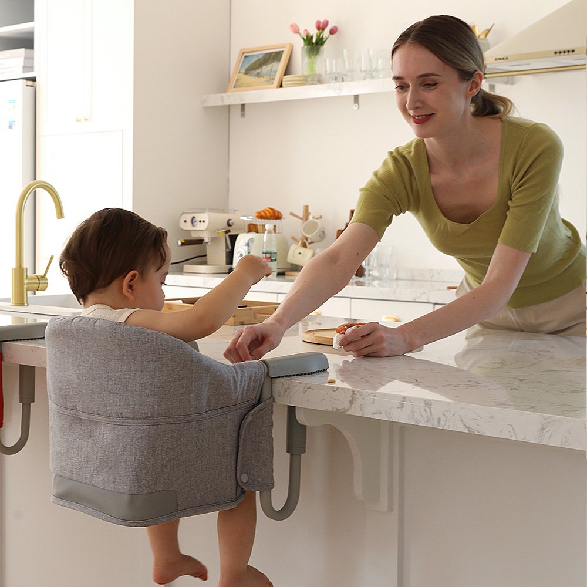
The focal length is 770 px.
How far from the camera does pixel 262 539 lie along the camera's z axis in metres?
1.55

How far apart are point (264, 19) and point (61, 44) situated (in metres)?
1.14

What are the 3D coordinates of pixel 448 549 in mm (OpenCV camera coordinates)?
(271, 448, 1338)

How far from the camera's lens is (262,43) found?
443 centimetres

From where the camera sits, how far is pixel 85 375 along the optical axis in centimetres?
117

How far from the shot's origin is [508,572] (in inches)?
50.8

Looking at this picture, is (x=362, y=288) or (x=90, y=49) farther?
(x=90, y=49)

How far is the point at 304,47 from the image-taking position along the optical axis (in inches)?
160

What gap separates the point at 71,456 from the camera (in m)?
1.23

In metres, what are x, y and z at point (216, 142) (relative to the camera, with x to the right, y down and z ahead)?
(-0.46, -0.89, 4.53)

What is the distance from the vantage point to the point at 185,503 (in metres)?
1.15

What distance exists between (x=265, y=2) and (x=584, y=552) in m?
3.83

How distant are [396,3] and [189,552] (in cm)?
316

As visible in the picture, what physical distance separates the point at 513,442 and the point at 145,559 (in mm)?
936

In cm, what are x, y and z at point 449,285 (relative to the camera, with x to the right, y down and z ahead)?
(73, -4, 360)

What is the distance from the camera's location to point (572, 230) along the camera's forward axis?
191 cm

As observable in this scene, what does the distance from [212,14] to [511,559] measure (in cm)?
385

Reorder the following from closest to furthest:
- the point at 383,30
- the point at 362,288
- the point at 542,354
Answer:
1. the point at 542,354
2. the point at 362,288
3. the point at 383,30

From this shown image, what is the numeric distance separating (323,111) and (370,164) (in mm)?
441

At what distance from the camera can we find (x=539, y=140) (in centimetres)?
155

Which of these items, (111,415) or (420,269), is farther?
(420,269)

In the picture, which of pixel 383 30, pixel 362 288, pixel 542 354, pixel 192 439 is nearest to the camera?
pixel 192 439

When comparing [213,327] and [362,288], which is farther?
[362,288]
